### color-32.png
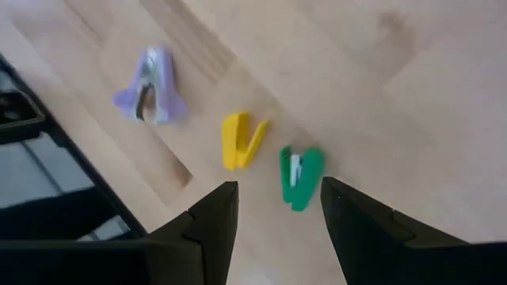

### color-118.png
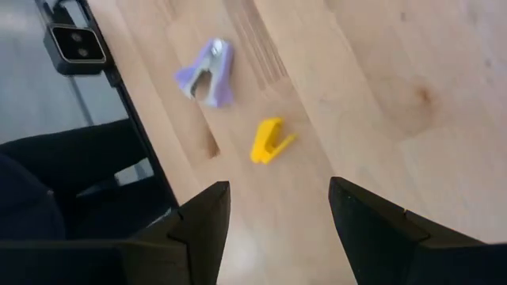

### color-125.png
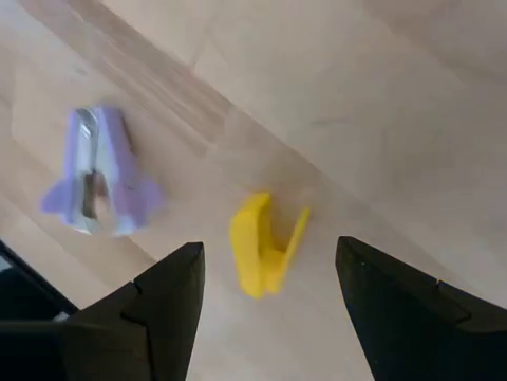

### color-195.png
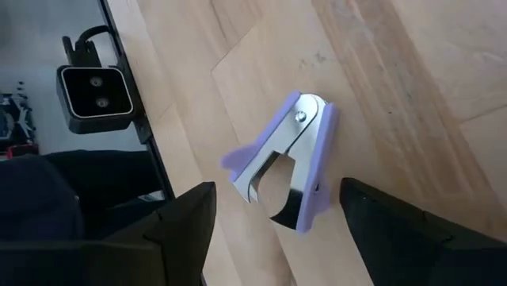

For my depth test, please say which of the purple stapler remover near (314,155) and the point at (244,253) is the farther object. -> the point at (244,253)
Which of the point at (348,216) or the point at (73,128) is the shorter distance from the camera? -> the point at (348,216)
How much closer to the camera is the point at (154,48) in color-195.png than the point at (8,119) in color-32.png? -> 0.058 m
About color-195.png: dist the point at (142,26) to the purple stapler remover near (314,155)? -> 0.159 m
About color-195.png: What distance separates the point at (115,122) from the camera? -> 0.201 m
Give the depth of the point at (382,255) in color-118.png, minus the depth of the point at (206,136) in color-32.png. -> -0.126 m
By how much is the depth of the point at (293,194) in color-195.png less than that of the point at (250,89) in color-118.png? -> 0.114 m
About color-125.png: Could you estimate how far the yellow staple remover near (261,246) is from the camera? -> 0.125 m
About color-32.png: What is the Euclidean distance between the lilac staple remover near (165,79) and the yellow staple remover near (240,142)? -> 0.069 m
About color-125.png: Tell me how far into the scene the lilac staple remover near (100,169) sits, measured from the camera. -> 0.138 m
